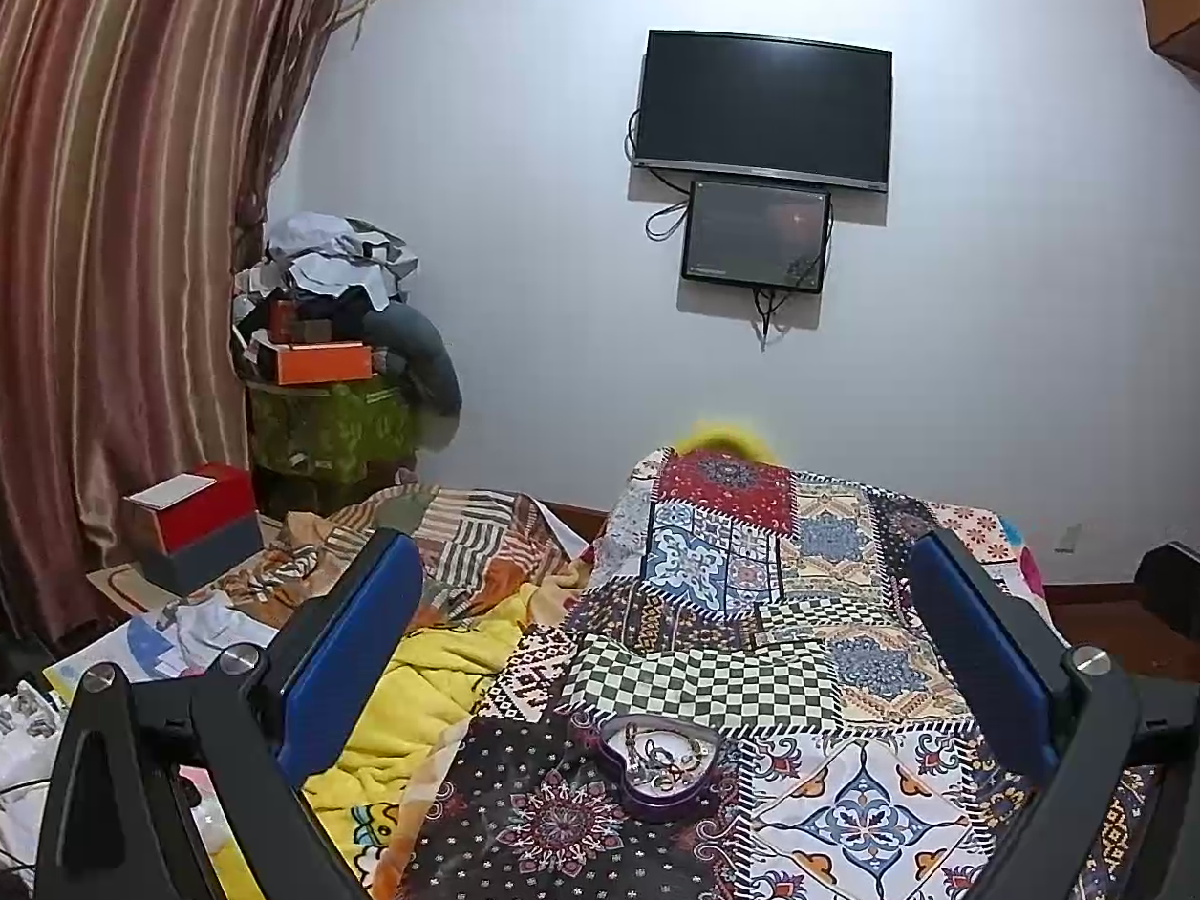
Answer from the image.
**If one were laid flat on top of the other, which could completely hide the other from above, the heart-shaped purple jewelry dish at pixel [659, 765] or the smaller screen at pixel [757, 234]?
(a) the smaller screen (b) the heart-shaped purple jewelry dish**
a

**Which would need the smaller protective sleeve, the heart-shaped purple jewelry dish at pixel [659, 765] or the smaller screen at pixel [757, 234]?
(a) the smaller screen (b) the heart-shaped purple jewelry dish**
b

